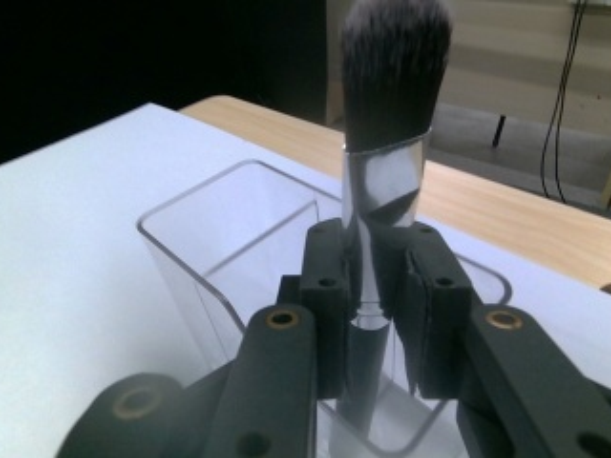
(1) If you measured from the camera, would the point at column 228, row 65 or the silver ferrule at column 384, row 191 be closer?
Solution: the silver ferrule at column 384, row 191
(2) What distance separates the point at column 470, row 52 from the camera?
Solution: 124.7 centimetres
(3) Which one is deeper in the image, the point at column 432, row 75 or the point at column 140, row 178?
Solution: the point at column 140, row 178
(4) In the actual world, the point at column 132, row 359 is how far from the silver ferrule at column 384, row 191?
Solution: 21.4 centimetres
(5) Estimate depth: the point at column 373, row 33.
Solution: 6.1 centimetres
